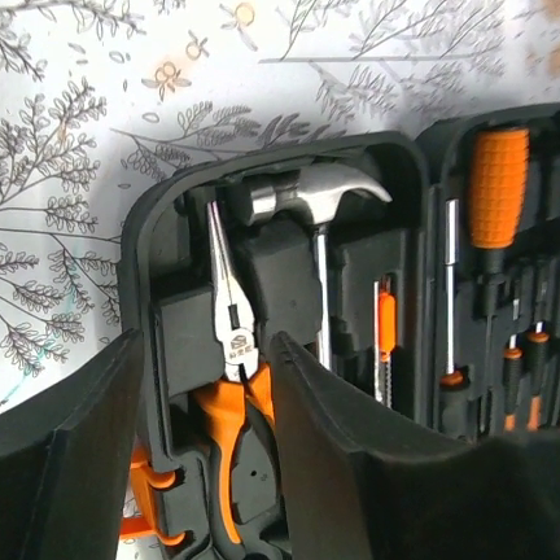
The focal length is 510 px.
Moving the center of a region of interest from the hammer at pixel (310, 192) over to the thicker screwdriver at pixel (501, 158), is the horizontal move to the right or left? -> Right
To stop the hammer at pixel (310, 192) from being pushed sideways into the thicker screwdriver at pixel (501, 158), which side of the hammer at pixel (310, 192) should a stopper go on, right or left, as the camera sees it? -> Right
